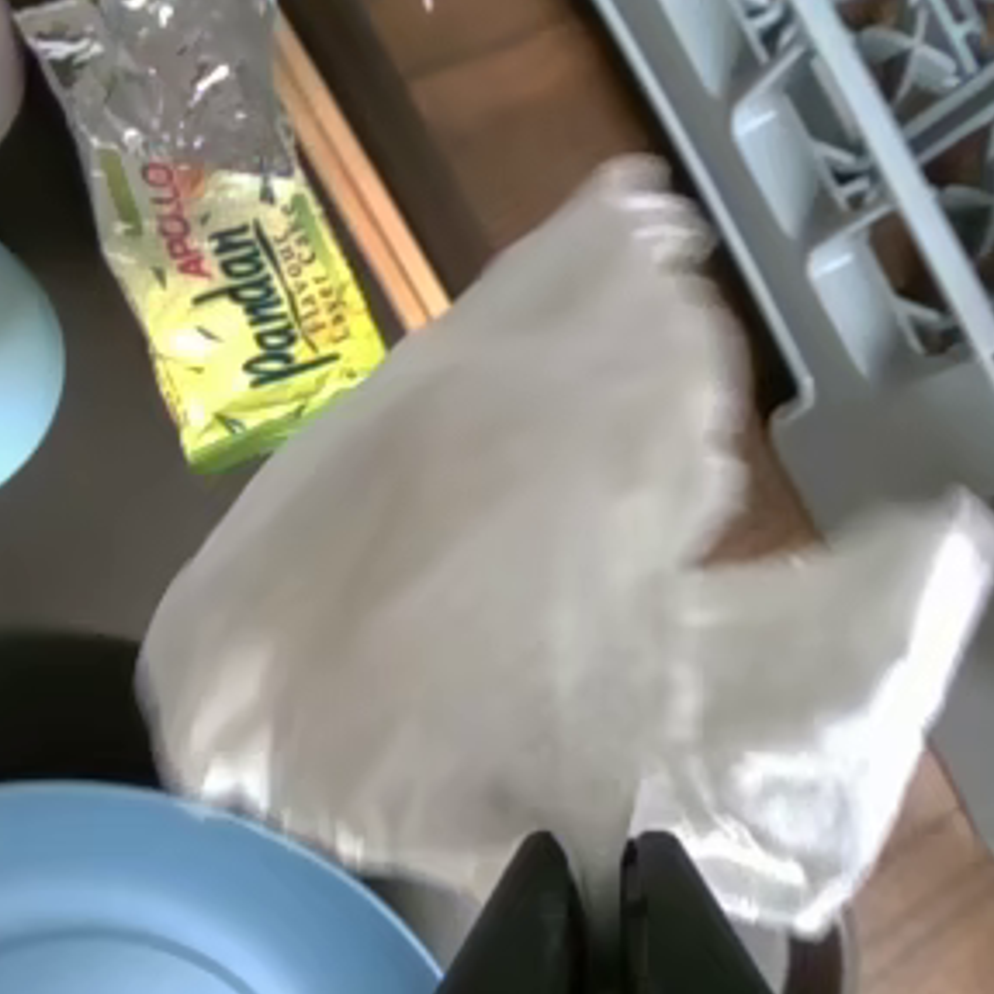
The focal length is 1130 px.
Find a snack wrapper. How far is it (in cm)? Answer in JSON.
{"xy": [157, 50], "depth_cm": 26.6}
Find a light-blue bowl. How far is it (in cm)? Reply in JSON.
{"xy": [25, 943], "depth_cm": 26.4}
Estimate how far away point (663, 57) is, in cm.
28.4
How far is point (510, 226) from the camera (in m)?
0.32
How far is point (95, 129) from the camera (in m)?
0.27
